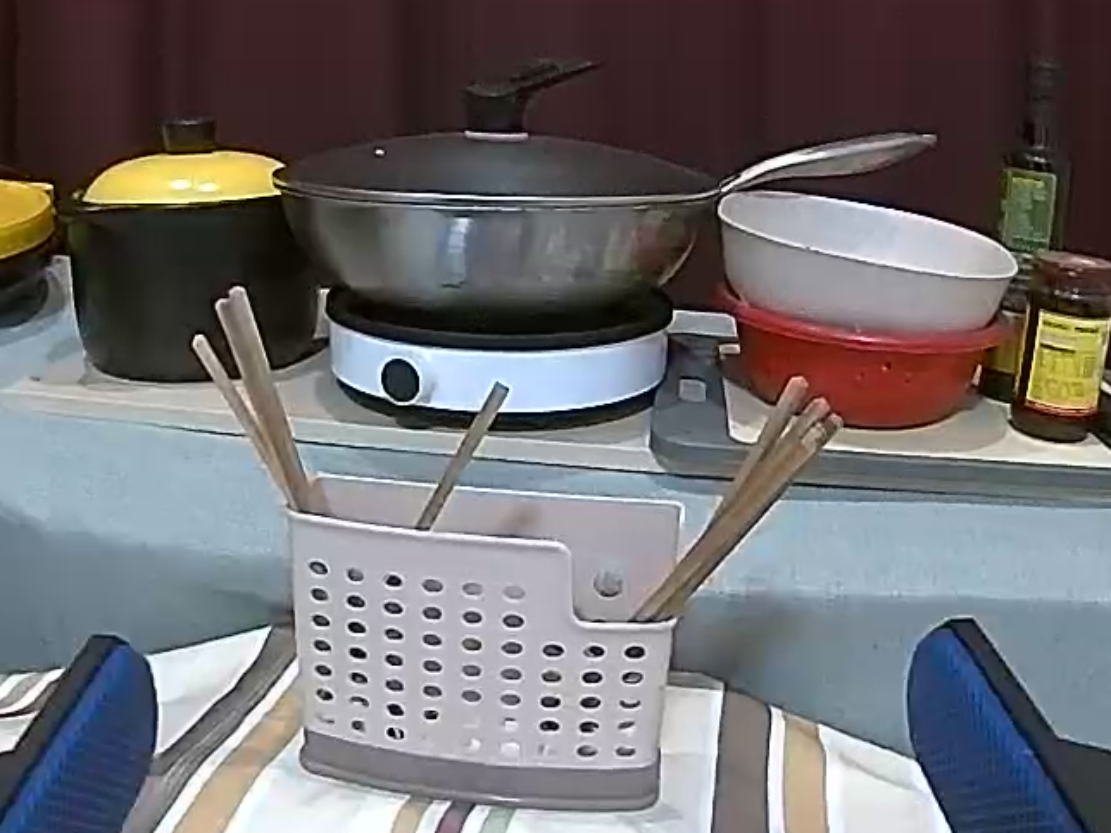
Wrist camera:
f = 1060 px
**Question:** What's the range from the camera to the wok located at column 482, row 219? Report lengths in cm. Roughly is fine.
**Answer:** about 65 centimetres

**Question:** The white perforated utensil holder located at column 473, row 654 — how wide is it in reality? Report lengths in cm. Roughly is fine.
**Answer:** about 18 centimetres

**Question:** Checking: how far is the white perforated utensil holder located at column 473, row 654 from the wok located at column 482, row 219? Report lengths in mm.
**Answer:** about 281 millimetres

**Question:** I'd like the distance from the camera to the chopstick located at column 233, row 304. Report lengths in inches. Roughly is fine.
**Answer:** about 18 inches

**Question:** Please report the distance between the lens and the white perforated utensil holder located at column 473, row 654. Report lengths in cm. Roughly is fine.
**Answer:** about 49 centimetres

